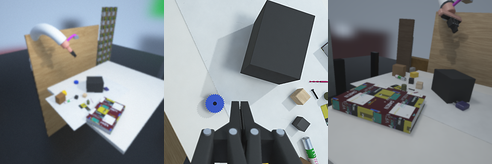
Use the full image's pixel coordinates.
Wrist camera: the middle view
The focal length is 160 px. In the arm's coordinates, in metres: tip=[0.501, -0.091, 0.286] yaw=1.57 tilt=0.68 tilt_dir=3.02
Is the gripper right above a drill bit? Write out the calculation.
Drill bit: at (320, 81)
Spot straight below the gripper: (220, 105)
Error right in the picture ≈ 0.257 m
Error up in the picture ≈ 0.060 m
Picture right, in the arm's axes = (cos(yaw), sin(yaw)) = (cos(1.57), sin(1.57)) = (0.001, 1.000)
Picture up, in the arm's axes = (-sin(yaw), cos(yaw)) = (-1.000, 0.001)
Move = error right × picture right + error up × picture up = 0.257 × (0.001, 1.000) + 0.060 × (-1.000, 0.001) = (-0.060, 0.257) m
Target = tip + move = (0.501, -0.091) + (-0.060, 0.257) = (0.441, 0.166) m
Length of the move = √((-0.060)² + 0.257²) = 0.264 m
Lined up (within 0.02 m)? 0.264 ≥ 0.02, so no
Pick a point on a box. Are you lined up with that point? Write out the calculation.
Box: at (278, 44)
Spot straight below the gripper: (220, 105)
Error right in the picture ≈ 0.105 m
Error up in the picture ≈ 0.120 m
Picture right, in the arm's axes = (cos(yaw), sin(yaw)) = (cos(1.57), sin(1.57)) = (0.001, 1.000)
Picture up, in the arm's axes = (-sin(yaw), cos(yaw)) = (-1.000, 0.001)
Move = error right × picture right + error up × picture up = 0.105 × (0.001, 1.000) + 0.120 × (-1.000, 0.001) = (-0.120, 0.105) m
Target = tip + move = (0.501, -0.091) + (-0.120, 0.105) = (0.381, 0.014) m
Length of the move = √((-0.120)² + 0.105²) = 0.159 m
Lined up (within 0.02 m)? 0.159 ≥ 0.02, so no
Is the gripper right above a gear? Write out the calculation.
Gear: at (216, 107)
Spot straight below the gripper: (220, 105)
Error right in the picture ≈ -0.010 m
Error up in the picture ≈ -0.005 m
Picture right, in the arm's axes = (cos(yaw), sin(yaw)) = (cos(1.57), sin(1.57)) = (0.001, 1.000)
Picture up, in the arm's axes = (-sin(yaw), cos(yaw)) = (-1.000, 0.001)
Move = error right × picture right + error up × picture up = -0.010 × (0.001, 1.000) + (-0.005) × (-1.000, 0.001) = (0.005, -0.010) m
Target = tip + move = (0.501, -0.091) + (0.005, -0.010) = (0.506, -0.101) m
Length of the move = √(0.005² + (-0.010)²) = 0.011 m
Lined up (within 0.02 m)? 0.011 < 0.02, so yes
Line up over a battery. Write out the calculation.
Battery: at (310, 150)
Spot straight below the gripper: (220, 105)
Error right in the picture ≈ 0.214 m
Error up in the picture ≈ -0.108 m
Picture right, in the arm's axes = (cos(yaw), sin(yaw)) = (cos(1.57), sin(1.57)) = (0.001, 1.000)
Picture up, in the arm's axes = (-sin(yaw), cos(yaw)) = (-1.000, 0.001)
Move = error right × picture right + error up × picture up = 0.214 × (0.001, 1.000) + (-0.108) × (-1.000, 0.001) = (0.108, 0.214) m
Target = tip + move = (0.501, -0.091) + (0.108, 0.214) = (0.609, 0.123) m
Length of the move = √(0.108² + 0.214²) = 0.240 m
Already lined up (within 0.02 m)? 0.240 ≥ 0.02, so no
